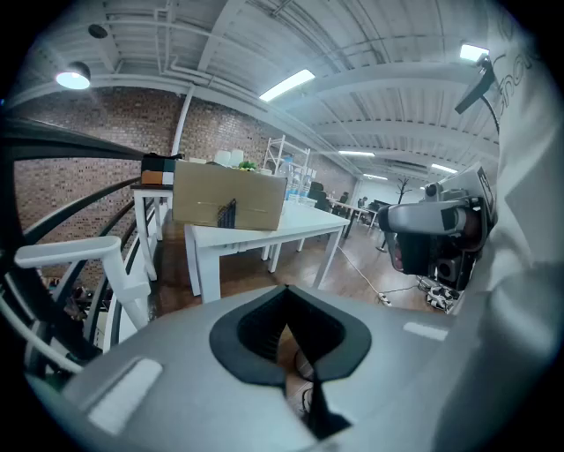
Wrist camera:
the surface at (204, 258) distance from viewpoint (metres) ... 0.27
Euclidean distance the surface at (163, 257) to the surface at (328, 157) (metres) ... 5.06
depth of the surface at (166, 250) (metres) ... 1.12
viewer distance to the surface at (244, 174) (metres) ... 0.25
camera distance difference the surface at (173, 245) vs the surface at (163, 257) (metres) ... 0.21
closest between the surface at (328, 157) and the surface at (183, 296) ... surface at (183, 296)
